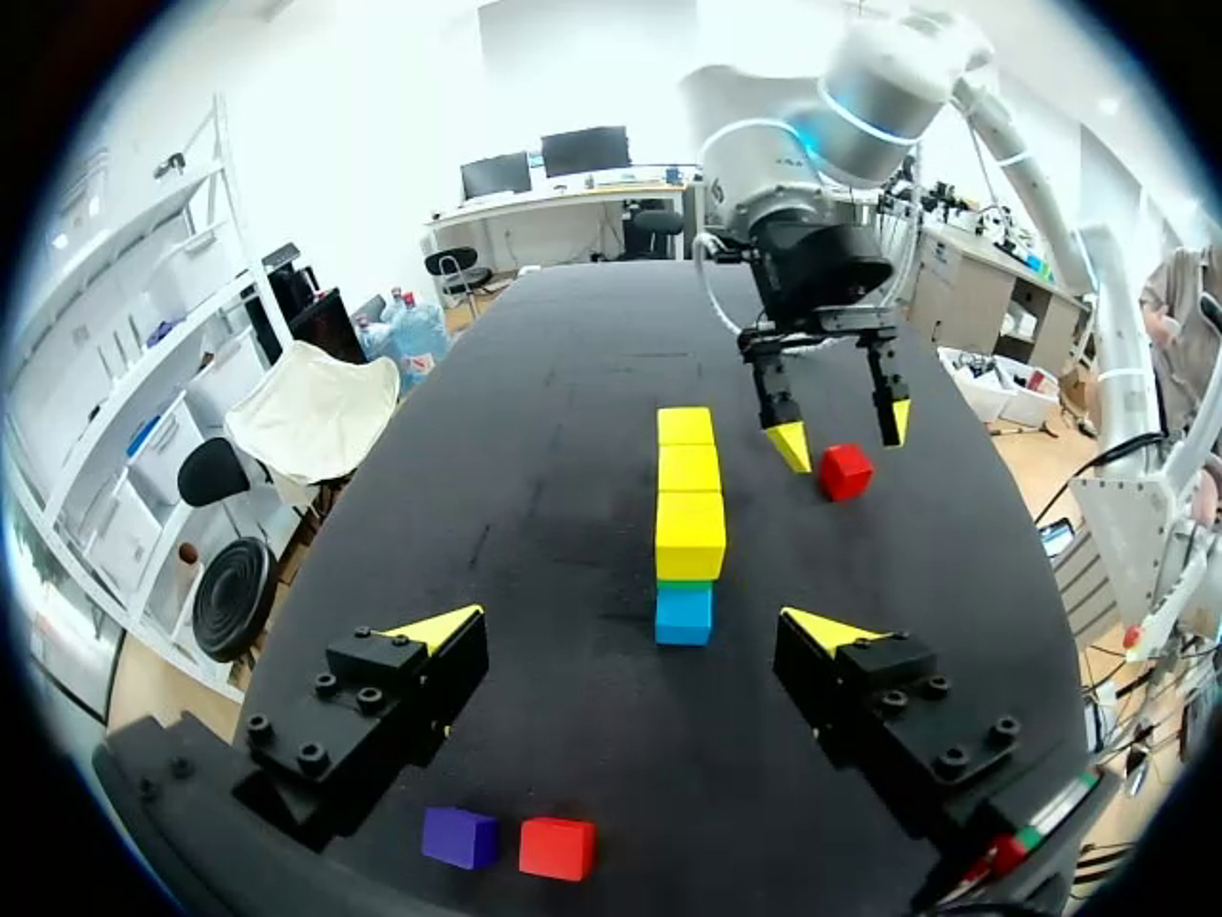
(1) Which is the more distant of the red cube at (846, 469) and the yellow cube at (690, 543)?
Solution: The more distant is the red cube.
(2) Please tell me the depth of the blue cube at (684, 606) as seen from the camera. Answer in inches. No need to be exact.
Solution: About 8 in.
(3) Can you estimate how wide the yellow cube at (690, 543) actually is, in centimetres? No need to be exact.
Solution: Roughly 3 cm.
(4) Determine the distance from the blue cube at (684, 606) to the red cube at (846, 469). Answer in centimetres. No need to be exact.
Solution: Close to 16 cm.
